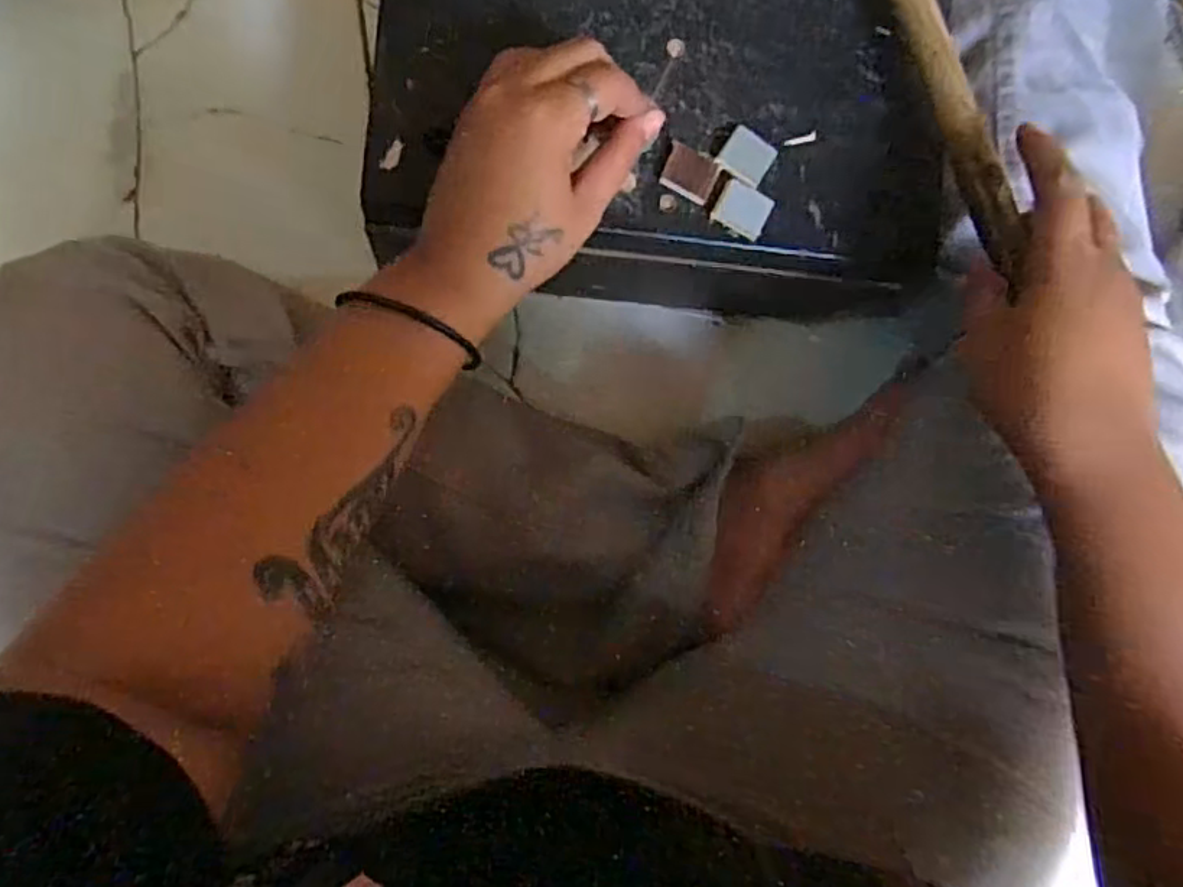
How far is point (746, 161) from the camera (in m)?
0.376
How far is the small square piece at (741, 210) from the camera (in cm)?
37.7
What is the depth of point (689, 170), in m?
0.373
